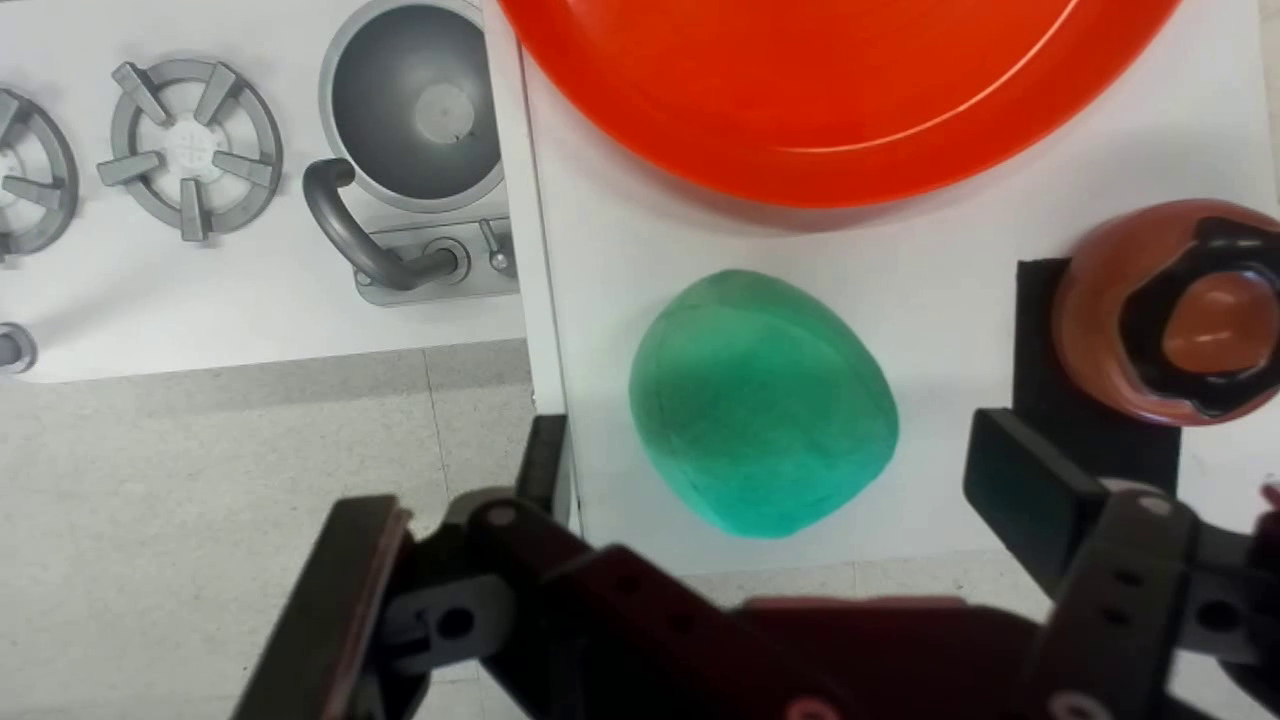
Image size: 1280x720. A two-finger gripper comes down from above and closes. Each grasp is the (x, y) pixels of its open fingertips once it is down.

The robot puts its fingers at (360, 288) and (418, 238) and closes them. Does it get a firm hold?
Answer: Yes

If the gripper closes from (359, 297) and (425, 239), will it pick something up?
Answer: Yes

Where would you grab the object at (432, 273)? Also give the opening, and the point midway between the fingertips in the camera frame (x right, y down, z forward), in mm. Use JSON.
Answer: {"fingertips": [[333, 260], [377, 187]], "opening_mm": 55, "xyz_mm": [-174, -83, 452]}

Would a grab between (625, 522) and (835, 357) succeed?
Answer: No

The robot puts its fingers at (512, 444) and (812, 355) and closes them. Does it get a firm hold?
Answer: No

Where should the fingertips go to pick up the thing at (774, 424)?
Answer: [[604, 435], [909, 334]]

